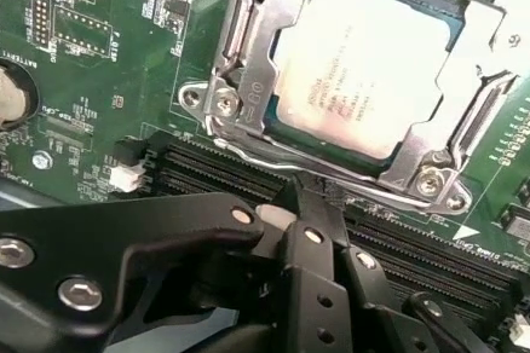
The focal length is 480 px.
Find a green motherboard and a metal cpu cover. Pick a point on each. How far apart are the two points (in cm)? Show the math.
Green motherboard: at (110, 23), depth ≈ 15.2 cm
Metal cpu cover: at (368, 74), depth ≈ 13.6 cm
Offset across the image ≈ 8.2 cm
Depth offset = 15.2 - 13.6 = 1.6 cm
Straight-line distance = √(offset across the image² + depth offset²) = √(8.2² + 1.6²) = 8.4 cm
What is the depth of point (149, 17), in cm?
14.8
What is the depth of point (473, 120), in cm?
14.0
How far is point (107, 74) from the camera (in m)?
0.161
